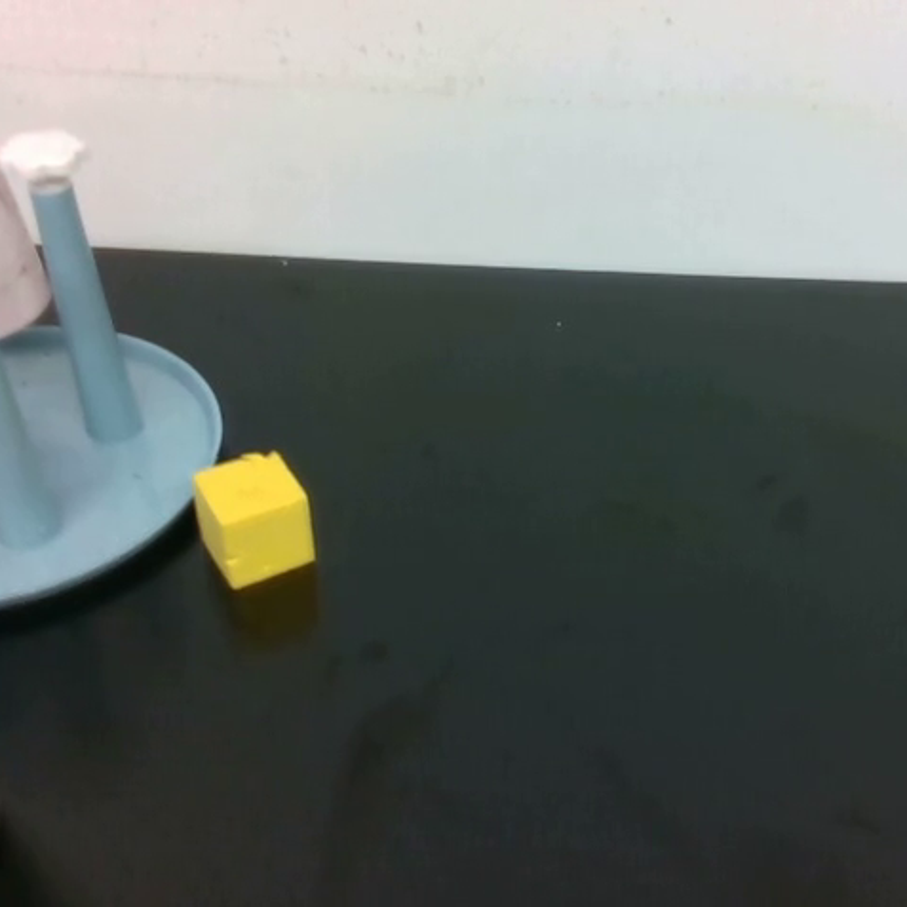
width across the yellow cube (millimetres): 39
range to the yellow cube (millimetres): 369
